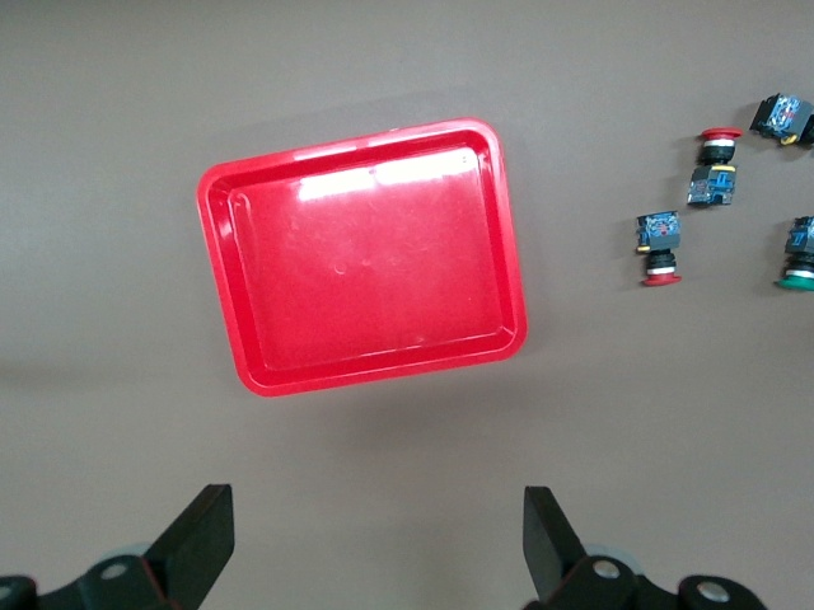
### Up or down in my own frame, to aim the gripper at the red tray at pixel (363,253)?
up

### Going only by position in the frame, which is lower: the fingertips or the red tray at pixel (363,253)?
the fingertips

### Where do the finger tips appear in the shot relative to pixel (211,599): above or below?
above

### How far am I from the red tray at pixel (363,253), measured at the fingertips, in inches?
about 16.6 inches

